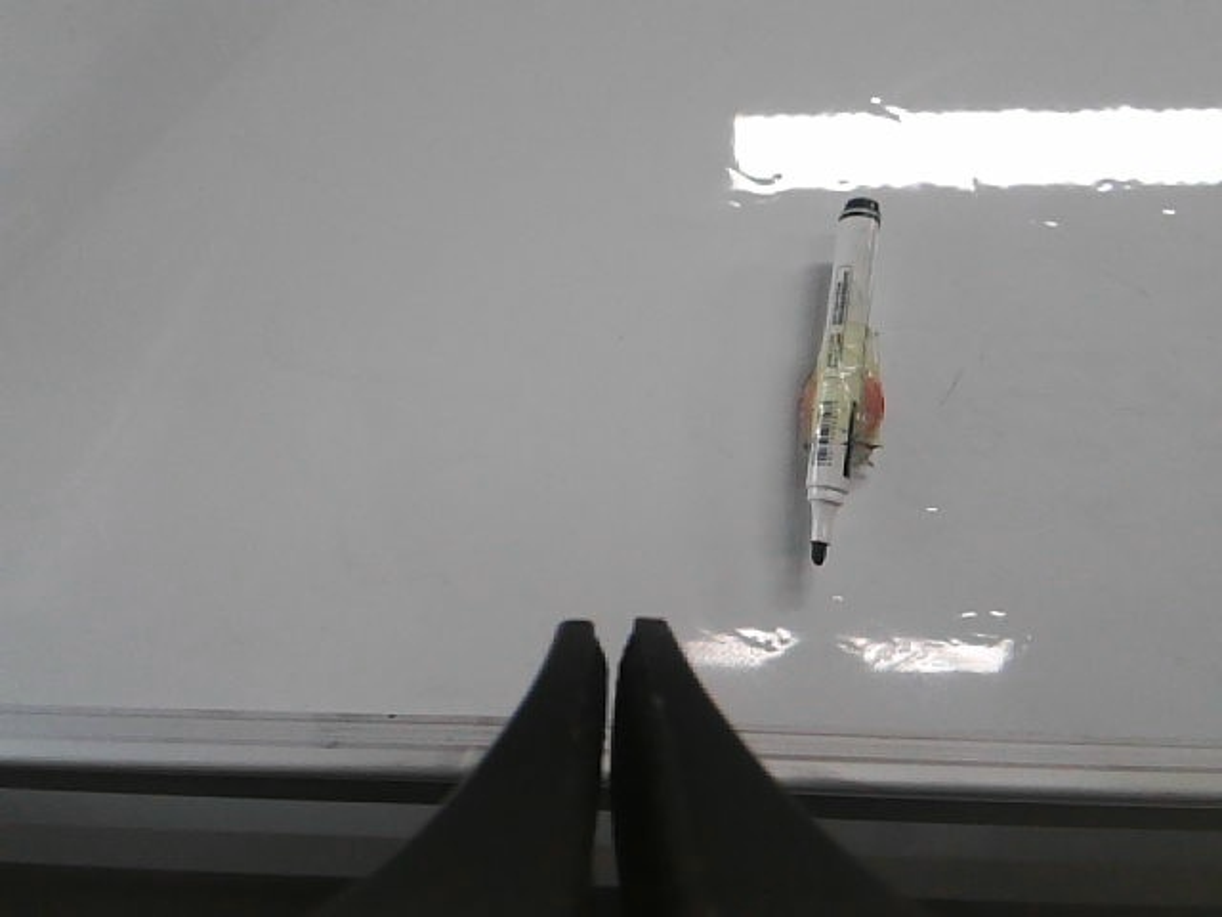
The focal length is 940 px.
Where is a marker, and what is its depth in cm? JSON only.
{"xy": [846, 411], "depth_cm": 33.5}
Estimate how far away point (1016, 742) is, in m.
0.33
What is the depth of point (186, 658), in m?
0.34
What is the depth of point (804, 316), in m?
0.37
